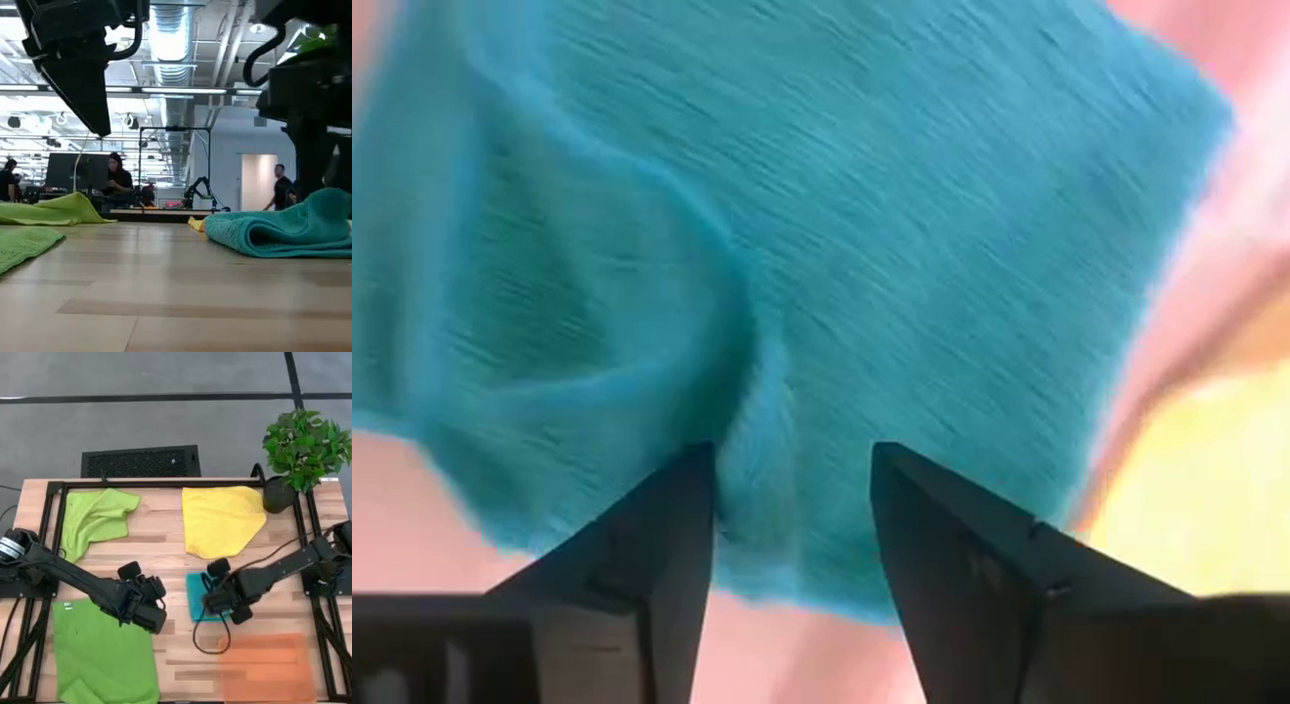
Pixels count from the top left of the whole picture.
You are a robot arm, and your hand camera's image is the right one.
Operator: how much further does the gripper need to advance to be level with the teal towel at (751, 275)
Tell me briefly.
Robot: It's 3.6 cm.
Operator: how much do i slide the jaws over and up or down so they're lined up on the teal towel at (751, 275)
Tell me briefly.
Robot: Shift 0.7 cm left and 2.5 cm up.
